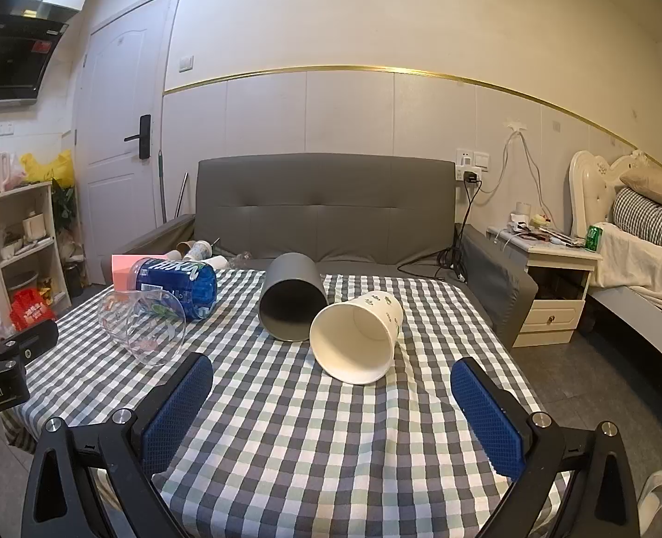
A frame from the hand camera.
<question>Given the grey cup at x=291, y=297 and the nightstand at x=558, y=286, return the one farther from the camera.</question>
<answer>nightstand</answer>
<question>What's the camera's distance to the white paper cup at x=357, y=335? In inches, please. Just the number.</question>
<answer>9.3</answer>
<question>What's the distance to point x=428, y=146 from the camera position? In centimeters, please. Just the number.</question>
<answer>116.7</answer>
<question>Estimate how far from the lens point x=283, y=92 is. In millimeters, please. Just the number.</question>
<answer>1141</answer>
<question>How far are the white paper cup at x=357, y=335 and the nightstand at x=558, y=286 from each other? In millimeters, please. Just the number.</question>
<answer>1414</answer>
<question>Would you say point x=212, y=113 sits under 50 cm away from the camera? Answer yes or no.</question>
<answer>No.</answer>
